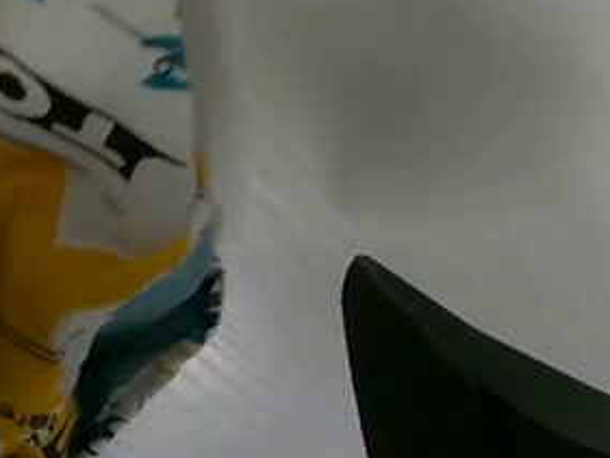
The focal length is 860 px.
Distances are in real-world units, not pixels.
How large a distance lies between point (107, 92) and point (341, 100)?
48 millimetres

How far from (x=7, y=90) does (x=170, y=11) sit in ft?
0.085

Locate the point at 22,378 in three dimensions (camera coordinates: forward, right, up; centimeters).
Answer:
(13.0, -4.4, -2.3)

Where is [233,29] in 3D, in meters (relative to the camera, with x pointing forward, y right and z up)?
(0.142, -0.012, 0.034)

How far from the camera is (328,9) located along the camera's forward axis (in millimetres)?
143

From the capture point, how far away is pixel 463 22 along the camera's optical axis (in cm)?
14.8

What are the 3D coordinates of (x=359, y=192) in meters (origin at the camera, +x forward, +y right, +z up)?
(0.162, 0.010, 0.007)

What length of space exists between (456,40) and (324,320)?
61 millimetres

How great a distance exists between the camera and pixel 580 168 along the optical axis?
166mm

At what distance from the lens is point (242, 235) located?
162mm

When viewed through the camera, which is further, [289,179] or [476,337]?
[289,179]

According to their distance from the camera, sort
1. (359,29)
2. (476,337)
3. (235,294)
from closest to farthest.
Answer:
(476,337)
(359,29)
(235,294)

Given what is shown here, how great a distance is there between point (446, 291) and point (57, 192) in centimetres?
8.5

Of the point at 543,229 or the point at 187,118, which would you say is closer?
the point at 187,118

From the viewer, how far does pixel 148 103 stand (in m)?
0.121

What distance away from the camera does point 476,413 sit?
8.9 centimetres

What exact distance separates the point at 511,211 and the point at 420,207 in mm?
18

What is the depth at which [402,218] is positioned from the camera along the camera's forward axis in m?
0.166

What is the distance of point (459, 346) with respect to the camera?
0.345 ft

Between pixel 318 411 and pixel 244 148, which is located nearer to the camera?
pixel 244 148

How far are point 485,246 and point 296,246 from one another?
37 millimetres

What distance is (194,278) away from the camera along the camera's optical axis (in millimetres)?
149

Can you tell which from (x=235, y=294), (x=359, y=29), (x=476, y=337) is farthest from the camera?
(x=235, y=294)
